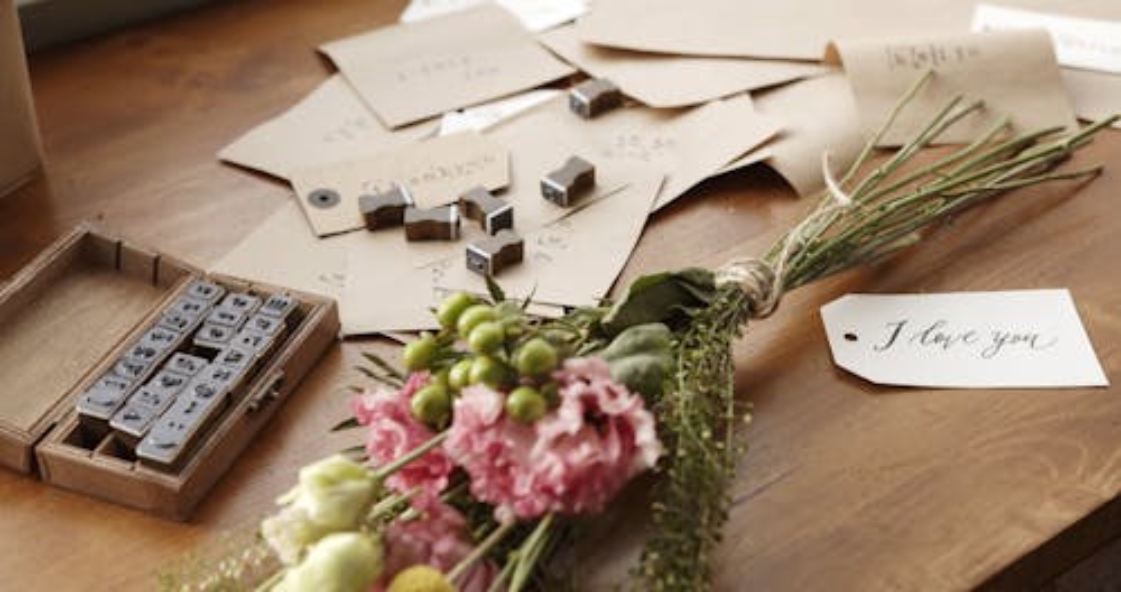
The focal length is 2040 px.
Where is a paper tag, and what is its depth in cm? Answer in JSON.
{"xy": [962, 339], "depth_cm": 79.1}
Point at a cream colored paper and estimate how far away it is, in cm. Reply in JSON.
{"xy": [440, 263], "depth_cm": 82.6}
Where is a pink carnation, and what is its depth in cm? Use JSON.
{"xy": [554, 445], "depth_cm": 64.9}
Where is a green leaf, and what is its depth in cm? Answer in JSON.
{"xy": [660, 299], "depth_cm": 75.1}
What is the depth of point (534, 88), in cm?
93.4
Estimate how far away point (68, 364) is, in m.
0.771
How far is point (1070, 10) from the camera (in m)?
0.969
